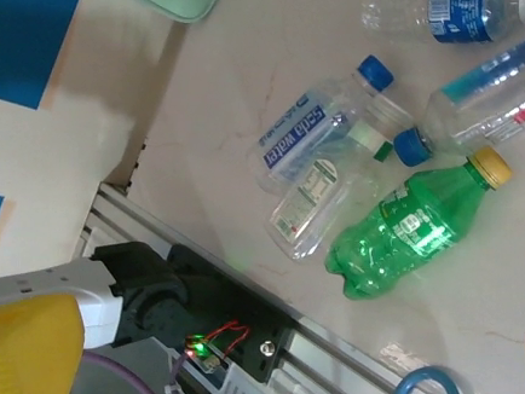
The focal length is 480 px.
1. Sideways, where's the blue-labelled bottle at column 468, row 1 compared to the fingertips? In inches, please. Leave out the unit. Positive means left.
-5.0
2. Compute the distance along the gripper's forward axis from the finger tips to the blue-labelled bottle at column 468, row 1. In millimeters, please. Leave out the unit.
308
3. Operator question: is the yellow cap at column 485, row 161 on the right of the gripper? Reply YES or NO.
YES
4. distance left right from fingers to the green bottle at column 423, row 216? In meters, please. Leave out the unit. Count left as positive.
-0.087
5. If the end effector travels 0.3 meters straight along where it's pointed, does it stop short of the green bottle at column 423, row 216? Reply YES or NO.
NO
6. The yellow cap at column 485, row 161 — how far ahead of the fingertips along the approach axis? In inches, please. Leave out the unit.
9.3
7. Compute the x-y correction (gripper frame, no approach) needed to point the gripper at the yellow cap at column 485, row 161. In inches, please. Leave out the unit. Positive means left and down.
(-5.2, 3.5)
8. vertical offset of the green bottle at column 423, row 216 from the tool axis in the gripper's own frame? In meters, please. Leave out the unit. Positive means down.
0.126
